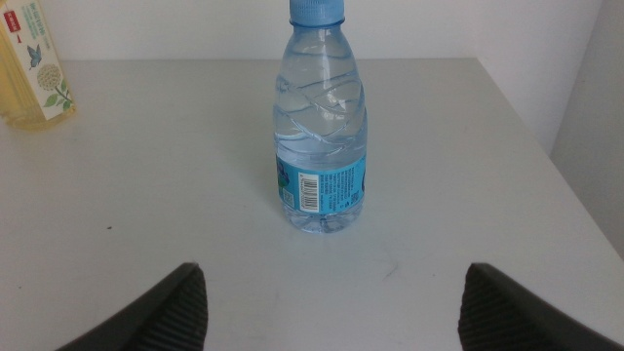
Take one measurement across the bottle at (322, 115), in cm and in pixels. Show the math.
Actual size: about 6.1 cm
Edge pixels: (274, 117), (366, 114)
Size in the image = sqrt((366 - 274)^2 + (117 - 114)^2) = 92 px
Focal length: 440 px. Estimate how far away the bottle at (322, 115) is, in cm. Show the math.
Distance from the camera = focal length * actual size / size in the image = 440 * 6.1 / 92 = 29.2 cm
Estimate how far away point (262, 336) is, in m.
0.258
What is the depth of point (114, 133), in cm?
46.3
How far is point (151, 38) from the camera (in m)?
0.605
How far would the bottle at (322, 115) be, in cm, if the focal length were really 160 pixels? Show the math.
Distance from the camera = focal length * actual size / size in the image = 160 * 6.1 / 92 = 10.6 cm
